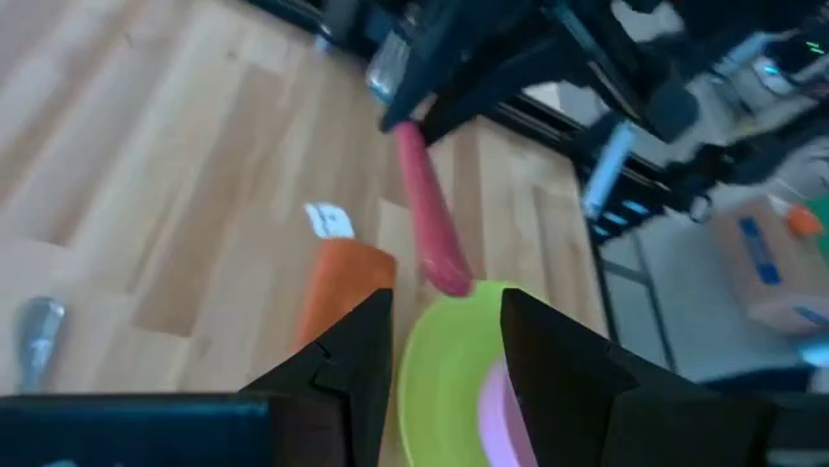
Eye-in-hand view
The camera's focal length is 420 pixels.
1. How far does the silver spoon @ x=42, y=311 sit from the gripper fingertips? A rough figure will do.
29 cm
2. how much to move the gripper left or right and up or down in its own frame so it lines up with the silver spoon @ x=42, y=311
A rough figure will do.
left 25 cm, down 8 cm
